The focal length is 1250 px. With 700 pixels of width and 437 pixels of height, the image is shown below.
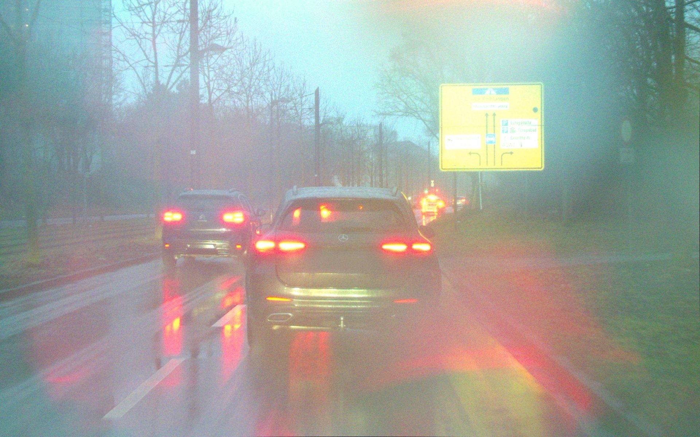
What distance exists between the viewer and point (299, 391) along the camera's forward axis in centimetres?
1096

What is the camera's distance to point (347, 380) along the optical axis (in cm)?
1097

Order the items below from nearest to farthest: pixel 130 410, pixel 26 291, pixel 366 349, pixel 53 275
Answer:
pixel 130 410 → pixel 366 349 → pixel 26 291 → pixel 53 275

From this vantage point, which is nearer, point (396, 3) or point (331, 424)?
point (331, 424)

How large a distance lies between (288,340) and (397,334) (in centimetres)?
96

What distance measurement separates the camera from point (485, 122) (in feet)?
138

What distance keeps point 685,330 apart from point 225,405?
485 centimetres

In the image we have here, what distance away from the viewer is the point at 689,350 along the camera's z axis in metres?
11.0

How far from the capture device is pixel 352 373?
11.0 meters

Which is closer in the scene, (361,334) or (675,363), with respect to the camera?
(675,363)

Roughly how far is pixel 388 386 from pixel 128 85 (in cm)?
5725

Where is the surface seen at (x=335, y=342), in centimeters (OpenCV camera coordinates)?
(-11, 112, 1094)

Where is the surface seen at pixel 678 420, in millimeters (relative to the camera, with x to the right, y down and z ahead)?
(2058, 1274, 7770)

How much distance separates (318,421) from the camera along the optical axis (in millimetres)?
10907

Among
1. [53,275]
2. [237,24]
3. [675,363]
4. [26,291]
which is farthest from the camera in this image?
[237,24]

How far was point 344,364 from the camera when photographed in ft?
35.9

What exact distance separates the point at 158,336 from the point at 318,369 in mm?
1414

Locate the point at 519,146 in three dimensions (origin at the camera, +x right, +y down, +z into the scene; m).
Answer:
(5.78, -2.26, 42.04)

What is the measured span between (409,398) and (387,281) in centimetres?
103

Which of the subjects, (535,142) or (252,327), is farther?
(535,142)

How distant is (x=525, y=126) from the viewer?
42.0 meters

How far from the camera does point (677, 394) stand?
28.8 feet

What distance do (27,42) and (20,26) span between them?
31cm
